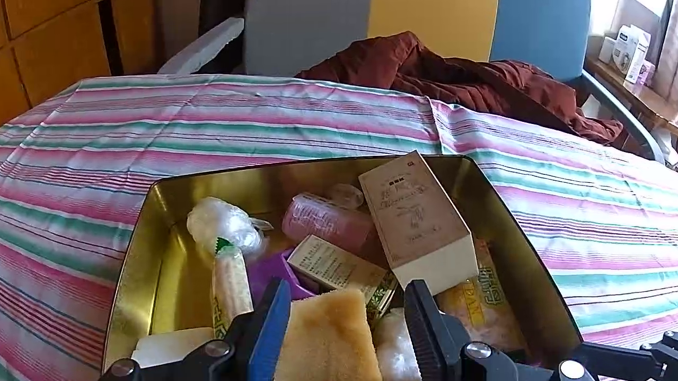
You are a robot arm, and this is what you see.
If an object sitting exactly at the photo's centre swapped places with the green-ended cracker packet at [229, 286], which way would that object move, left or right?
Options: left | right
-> left
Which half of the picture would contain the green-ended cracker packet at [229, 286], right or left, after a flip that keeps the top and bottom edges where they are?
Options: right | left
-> right
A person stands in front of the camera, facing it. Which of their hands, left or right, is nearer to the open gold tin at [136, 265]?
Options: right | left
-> right
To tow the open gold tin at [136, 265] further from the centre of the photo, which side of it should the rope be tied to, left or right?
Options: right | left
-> left
